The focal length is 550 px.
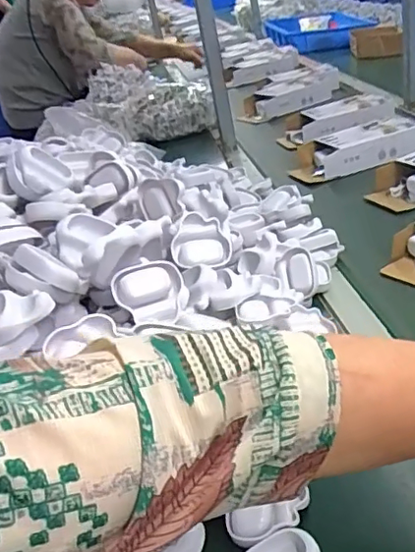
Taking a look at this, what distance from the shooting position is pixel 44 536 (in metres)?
0.224

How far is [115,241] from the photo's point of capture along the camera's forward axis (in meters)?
0.499

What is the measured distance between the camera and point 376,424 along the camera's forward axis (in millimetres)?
277

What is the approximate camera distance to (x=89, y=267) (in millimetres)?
496

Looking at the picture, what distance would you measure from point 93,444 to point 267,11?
8.944 feet

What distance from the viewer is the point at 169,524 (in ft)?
0.870

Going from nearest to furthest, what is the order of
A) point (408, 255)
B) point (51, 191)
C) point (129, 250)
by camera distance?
1. point (129, 250)
2. point (51, 191)
3. point (408, 255)

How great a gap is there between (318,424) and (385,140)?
81.7 centimetres

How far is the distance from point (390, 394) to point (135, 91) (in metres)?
1.342

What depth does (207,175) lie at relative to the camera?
82.5 cm

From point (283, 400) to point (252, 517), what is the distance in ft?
0.545

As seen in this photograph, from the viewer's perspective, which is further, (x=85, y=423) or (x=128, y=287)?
(x=128, y=287)

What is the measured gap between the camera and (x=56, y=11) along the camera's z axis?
168.4cm

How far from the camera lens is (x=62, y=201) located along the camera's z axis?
588 millimetres

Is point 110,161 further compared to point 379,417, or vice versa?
point 110,161

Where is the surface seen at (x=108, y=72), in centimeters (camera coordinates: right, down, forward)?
(-24.0, -51.3, 155.8)

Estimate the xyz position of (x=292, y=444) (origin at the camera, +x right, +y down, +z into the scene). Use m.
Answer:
(0.044, 0.088, 0.271)

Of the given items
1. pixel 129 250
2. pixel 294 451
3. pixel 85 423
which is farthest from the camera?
pixel 129 250

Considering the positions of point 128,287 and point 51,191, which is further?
point 51,191

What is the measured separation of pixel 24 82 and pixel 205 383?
68.62 inches

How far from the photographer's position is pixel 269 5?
2.616 m

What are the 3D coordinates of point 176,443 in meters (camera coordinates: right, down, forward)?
(-0.014, 0.080, 0.255)

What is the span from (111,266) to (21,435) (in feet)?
0.929
